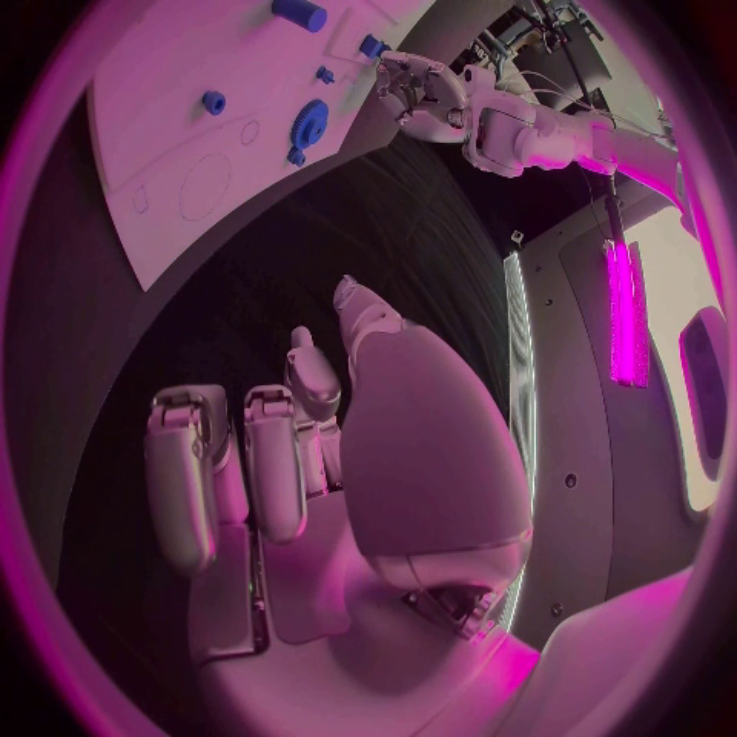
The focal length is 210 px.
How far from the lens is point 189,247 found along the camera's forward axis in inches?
7.68

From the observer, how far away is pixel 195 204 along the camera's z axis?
163 millimetres

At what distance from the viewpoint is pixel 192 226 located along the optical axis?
0.180 metres
